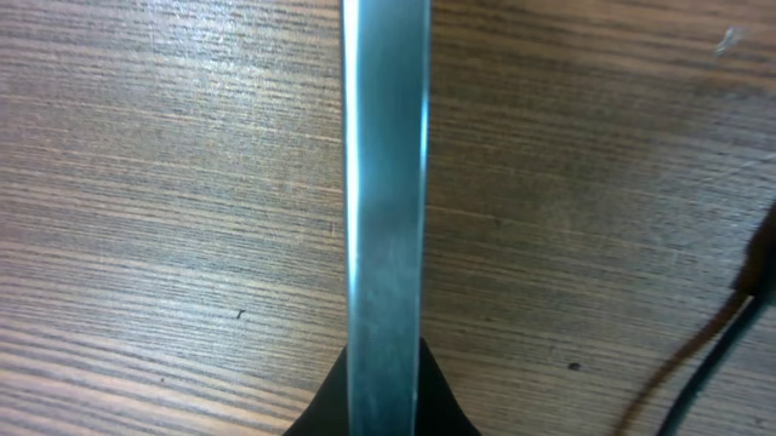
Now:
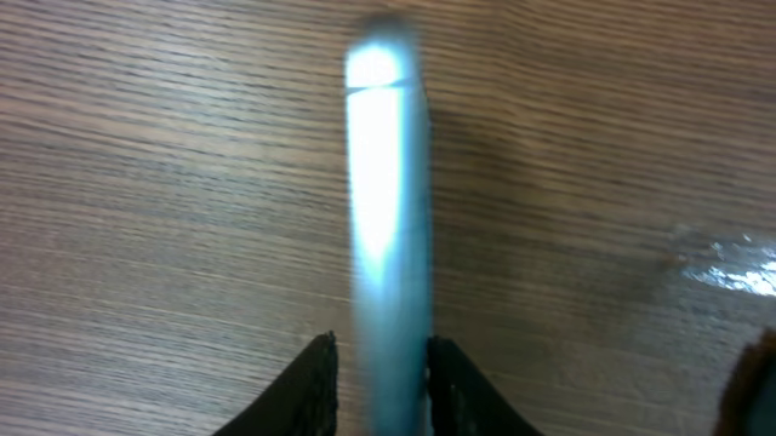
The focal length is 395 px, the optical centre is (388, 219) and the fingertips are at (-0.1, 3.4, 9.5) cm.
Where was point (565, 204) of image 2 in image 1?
[590, 11]
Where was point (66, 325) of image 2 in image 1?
[39, 179]
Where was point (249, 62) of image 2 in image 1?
out of view
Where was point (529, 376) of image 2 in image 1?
[535, 220]
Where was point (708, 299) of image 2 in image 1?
[756, 127]
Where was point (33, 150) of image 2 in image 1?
out of view
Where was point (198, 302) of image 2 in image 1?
[172, 149]
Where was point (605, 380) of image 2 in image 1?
[620, 224]
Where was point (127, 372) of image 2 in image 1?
[110, 228]
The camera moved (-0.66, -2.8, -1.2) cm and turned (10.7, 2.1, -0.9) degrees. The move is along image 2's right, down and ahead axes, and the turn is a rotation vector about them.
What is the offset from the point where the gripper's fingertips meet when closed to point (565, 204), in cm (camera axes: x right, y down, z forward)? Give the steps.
In image 1: (590, 11)
Lens distortion: small
With the camera's turn undone = (590, 11) rotated by (-10.7, -2.1, 0.9) degrees = (561, 103)
Disparity in y = 103 - 204 = -101 px
Pixels from centre = 103 - 219 = -116 px
Depth = (focal length × move down - pixels from centre × move ahead) / disparity = (395 × (-2.8) - (-116) × (-1.2)) / (-101) = (-1106 - 139.2) / (-101) = -1245.2 / (-101) = 12.3 cm
Right of the camera = (x - centre x) × depth / focal length = (565 - 388) × 12.3 / 395 = 5.5 cm
Down from the camera = (y - centre y) × depth / focal length = (204 - 219) × 12.3 / 395 = -0.5 cm
From the fingertips = (right, down, depth) - fingertips = (5.5, -0.5, 12.3) - (-0.1, 3.4, 9.5) = (5.6, -3.9, 2.8) cm
If I closed now, would that point be between the fingertips? no
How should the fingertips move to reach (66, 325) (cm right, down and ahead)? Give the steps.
In image 1: (39, 179)
Lens distortion: small
With the camera's turn undone = (39, 179) rotated by (-10.7, -2.1, 0.9) degrees = (14, 247)
Disparity in y = 247 - 325 = -78 px
Pixels from centre = 247 - 219 = 28 px
Depth = (focal length × move down - pixels from centre × move ahead) / disparity = (395 × (-2.8) - 28 × (-1.2)) / (-78) = (-1106 - (-33.6)) / (-78) = -1072.4 / (-78) = 13.7 cm
Right of the camera ≈ -11.4 cm
Down from the camera ≈ 3.8 cm
From the fingertips = (right, down, depth) - fingertips = (-11.4, 3.8, 13.7) - (-0.1, 3.4, 9.5) = (-11.3, 0.4, 4.2) cm
If I closed now, would that point be between the fingertips? no
